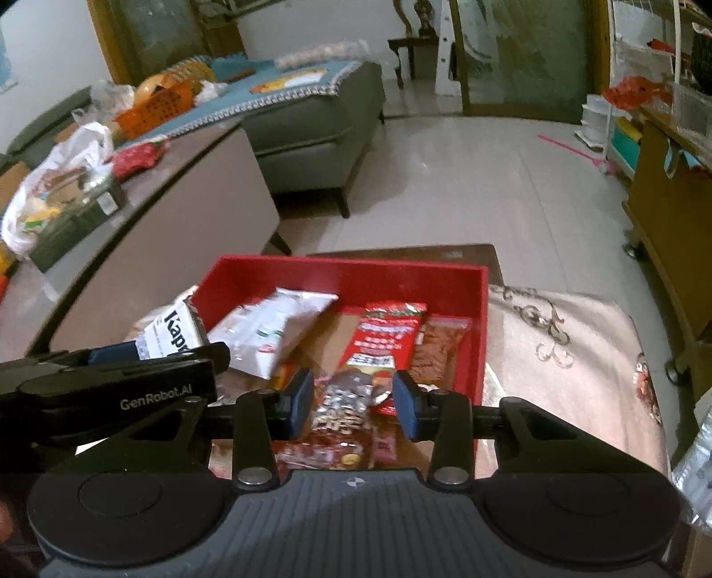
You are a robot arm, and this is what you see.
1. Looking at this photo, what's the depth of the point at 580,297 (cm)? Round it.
31
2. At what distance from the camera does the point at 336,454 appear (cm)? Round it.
18
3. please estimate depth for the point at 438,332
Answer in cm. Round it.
29
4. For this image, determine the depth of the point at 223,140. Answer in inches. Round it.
22
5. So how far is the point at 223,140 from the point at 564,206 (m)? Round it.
0.94
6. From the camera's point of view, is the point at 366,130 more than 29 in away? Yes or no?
yes
